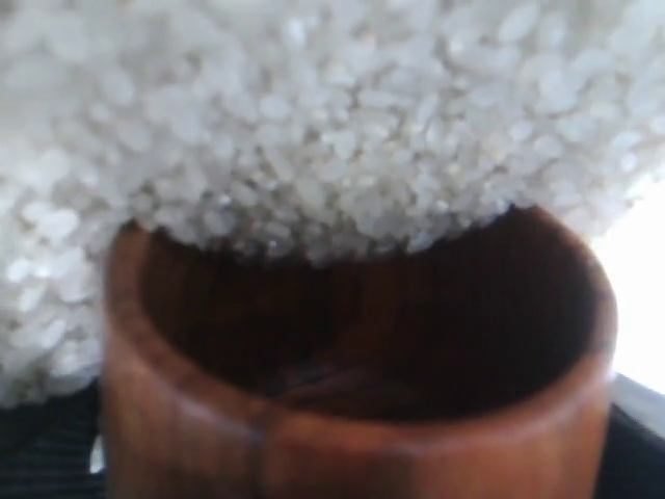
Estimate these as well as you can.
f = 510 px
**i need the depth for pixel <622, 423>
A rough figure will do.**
about 7 centimetres

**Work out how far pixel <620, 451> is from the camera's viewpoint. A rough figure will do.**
about 8 centimetres

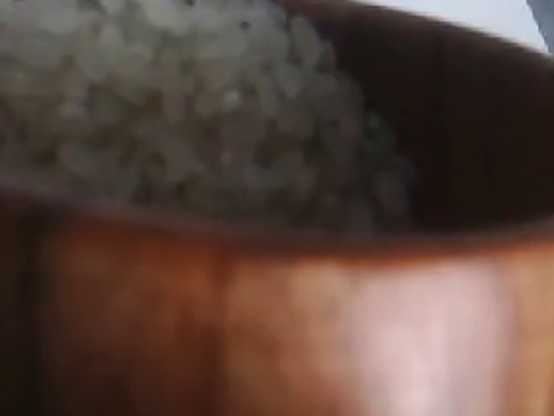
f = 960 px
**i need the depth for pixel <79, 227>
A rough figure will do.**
about 6 centimetres

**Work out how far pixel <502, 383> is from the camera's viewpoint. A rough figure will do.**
about 7 centimetres

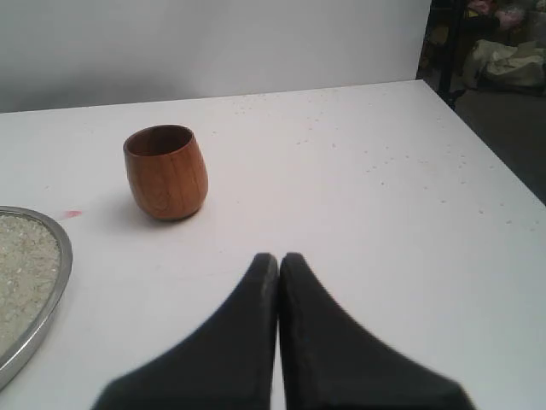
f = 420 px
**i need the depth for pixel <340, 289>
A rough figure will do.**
about 34 centimetres

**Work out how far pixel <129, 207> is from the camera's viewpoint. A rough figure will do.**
about 44 centimetres

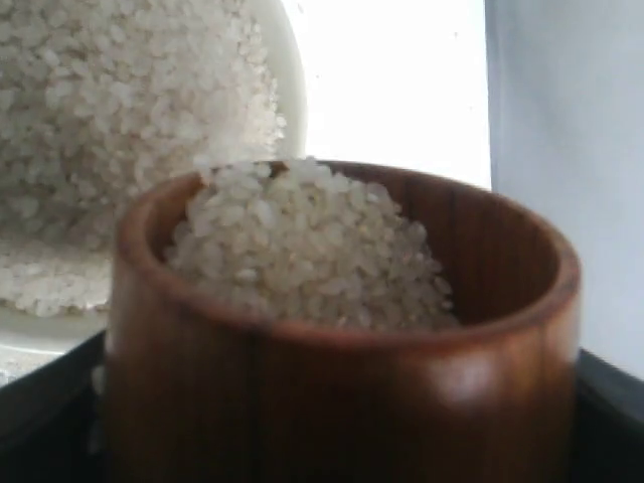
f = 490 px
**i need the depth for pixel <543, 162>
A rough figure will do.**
about 41 centimetres

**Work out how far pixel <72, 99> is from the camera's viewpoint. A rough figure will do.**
about 13 centimetres

